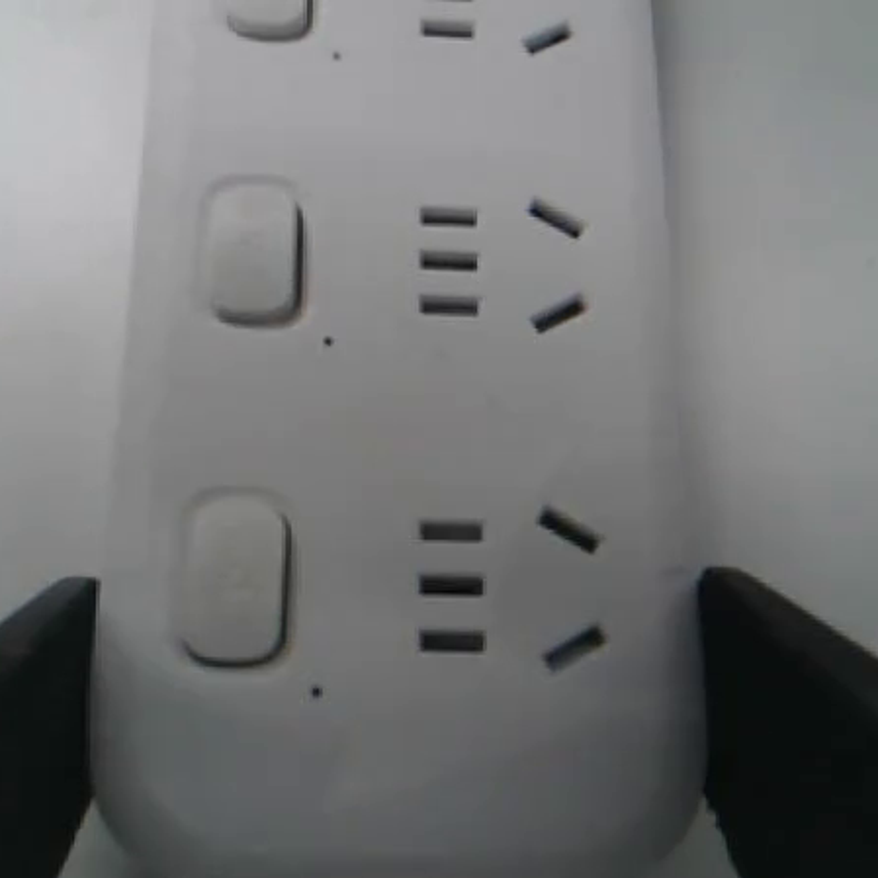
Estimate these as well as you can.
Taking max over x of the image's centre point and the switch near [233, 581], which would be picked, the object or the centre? The centre.
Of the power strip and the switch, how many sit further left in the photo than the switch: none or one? None.
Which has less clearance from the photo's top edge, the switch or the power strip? The power strip.
